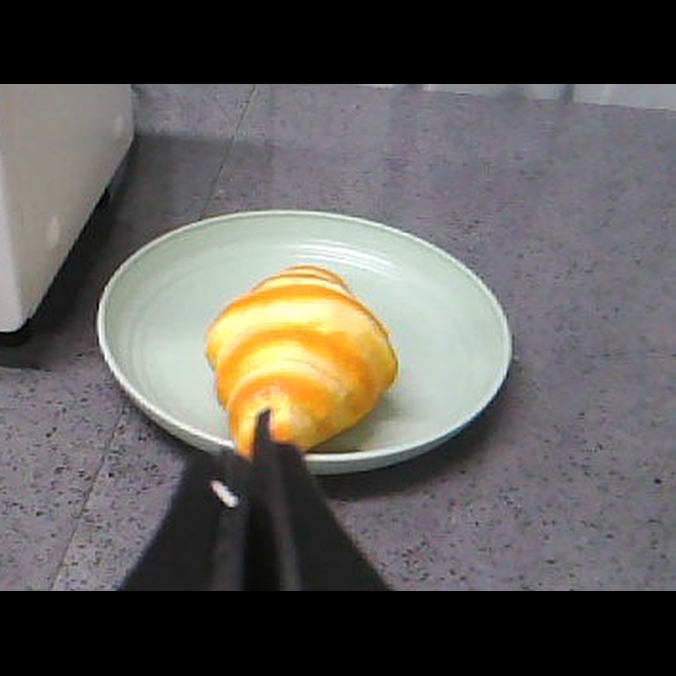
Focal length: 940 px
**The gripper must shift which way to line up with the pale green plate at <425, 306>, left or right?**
right

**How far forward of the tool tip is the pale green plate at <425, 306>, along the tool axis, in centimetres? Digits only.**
35.0

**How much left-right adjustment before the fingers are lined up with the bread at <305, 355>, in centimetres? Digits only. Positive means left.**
-2.6

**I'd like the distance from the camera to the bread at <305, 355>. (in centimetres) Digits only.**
37.6

